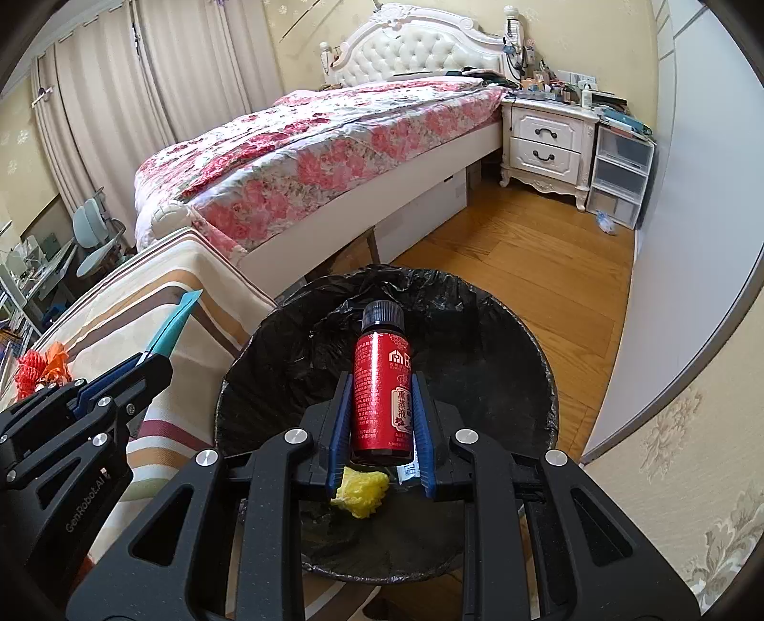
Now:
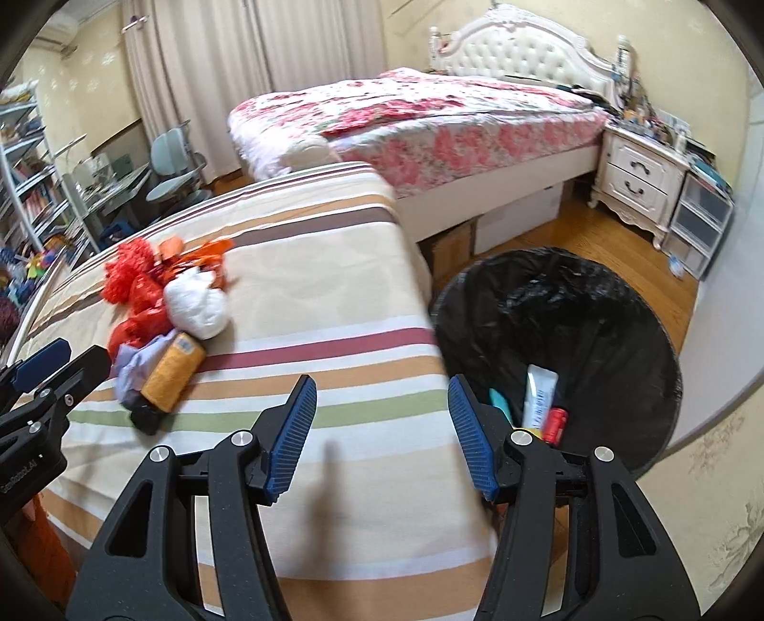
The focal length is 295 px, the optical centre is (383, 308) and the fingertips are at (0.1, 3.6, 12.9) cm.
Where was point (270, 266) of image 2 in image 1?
[94, 367]
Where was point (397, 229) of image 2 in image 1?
[174, 310]
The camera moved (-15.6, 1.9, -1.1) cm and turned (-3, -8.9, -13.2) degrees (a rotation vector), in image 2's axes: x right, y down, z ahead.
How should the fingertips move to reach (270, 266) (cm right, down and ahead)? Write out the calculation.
Same point in image 1: (94, 367)
Lens distortion: too large to triangulate
Depth by eye ≈ 22.3 cm
Right of the camera ≈ -9.1 cm
Down from the camera ≈ -3.4 cm
Offset = (right, down, depth) - fingertips = (-9.1, -3.4, 22.3) - (0.1, 3.6, 12.9) = (-9.2, -7.0, 9.4) cm
If I closed now, would that point be between the fingertips? no
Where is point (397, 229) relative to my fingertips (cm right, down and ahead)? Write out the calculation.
Same point in image 1: (174, 310)
Lens distortion: too large to triangulate
Depth by eye ≈ 24.8 cm
Right of the camera ≈ 1.2 cm
Down from the camera ≈ -6.8 cm
Offset = (right, down, depth) - fingertips = (1.2, -6.8, 24.8) - (0.1, 3.6, 12.9) = (1.1, -10.4, 11.9) cm
If I closed now, would that point be between the fingertips? no
